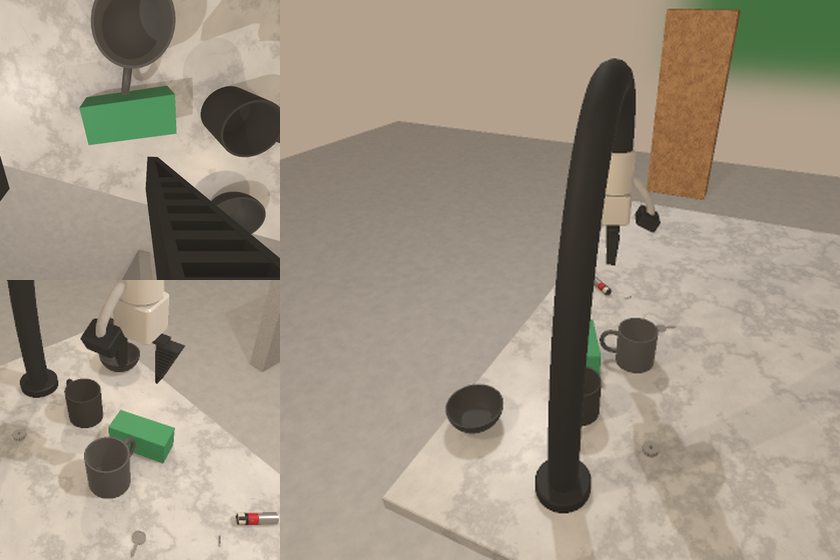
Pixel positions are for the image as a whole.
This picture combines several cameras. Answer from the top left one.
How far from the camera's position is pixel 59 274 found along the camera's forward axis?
1910 mm

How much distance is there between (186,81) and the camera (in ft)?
1.033

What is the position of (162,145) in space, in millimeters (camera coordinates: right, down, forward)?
(37, 10, 358)

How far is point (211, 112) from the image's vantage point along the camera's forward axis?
0.986 feet

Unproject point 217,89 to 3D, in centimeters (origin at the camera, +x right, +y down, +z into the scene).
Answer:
(11.5, -7.5, 32.3)

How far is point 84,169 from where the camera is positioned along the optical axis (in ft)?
1.214

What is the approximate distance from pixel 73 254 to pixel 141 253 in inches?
23.25

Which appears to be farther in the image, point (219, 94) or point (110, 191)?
point (110, 191)

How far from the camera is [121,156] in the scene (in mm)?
363

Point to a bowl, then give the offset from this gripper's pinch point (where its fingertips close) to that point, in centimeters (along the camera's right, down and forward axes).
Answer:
[242, 209], offset (22.5, 12.0, 32.9)

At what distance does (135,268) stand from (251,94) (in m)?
1.855

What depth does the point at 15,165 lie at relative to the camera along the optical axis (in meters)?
0.358

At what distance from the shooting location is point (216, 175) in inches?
15.43

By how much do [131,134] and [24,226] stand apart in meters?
1.767

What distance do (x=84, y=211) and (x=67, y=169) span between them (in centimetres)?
136.5

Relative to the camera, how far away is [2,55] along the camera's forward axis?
11.07 inches

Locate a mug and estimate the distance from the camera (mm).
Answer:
[132, 32], 278 mm

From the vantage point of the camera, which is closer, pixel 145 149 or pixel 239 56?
pixel 239 56

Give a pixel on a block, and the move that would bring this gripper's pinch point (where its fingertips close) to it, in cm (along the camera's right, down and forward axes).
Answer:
(129, 116), offset (1.4, -4.6, 18.3)
